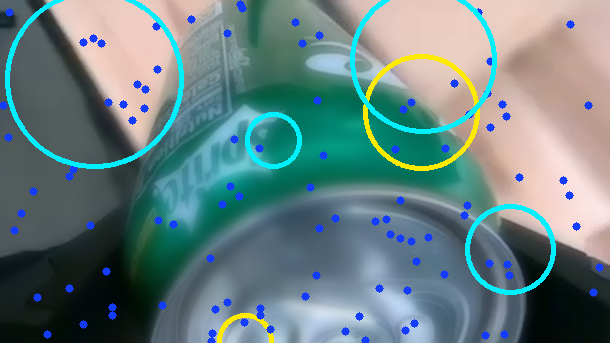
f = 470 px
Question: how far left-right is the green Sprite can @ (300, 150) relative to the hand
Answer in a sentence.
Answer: The left-right offset of the green Sprite can @ (300, 150) with respect to the end effector is 0.2 inches to the left.

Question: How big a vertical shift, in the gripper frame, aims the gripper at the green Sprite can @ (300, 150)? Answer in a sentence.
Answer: To line the gripper up with the green Sprite can @ (300, 150) in its own frame, it must move 1.2 inches up.

